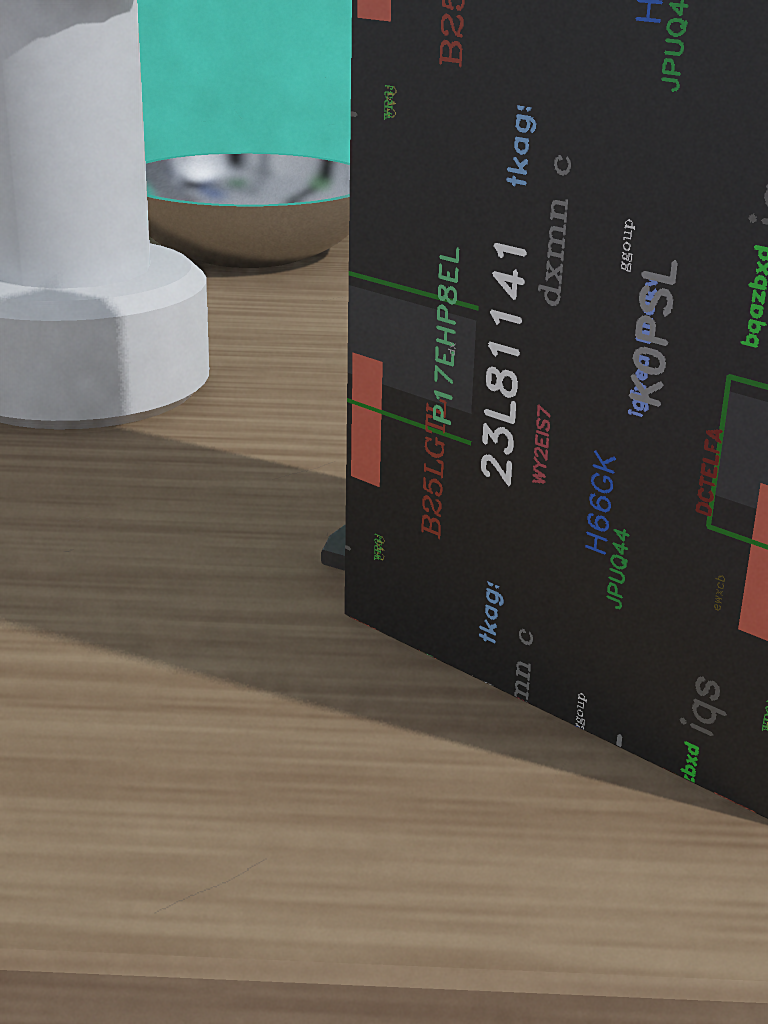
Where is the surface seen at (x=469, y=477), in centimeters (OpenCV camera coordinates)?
(1.5, -0.6, 23.8)

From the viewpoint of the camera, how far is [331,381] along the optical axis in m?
0.399

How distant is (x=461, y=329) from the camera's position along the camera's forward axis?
9.03 inches

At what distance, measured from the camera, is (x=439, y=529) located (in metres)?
0.247

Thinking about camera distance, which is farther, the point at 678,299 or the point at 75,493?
the point at 75,493

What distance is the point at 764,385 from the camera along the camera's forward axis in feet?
0.636

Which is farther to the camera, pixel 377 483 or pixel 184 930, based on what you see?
pixel 377 483

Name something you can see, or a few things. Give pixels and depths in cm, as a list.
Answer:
- bowl (249,224): 47.7 cm

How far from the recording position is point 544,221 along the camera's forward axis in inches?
8.31

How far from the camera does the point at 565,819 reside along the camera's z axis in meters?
0.216

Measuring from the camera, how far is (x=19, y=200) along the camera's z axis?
34.8 cm

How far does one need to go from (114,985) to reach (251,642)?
8.7 cm

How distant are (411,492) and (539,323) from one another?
1.80 inches

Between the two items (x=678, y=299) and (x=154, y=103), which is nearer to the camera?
(x=678, y=299)

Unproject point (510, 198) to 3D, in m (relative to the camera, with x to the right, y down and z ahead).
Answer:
(0.020, -0.049, 0.214)

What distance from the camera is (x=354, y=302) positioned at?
245 millimetres

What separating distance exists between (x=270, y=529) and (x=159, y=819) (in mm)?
105

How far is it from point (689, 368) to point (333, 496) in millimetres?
138
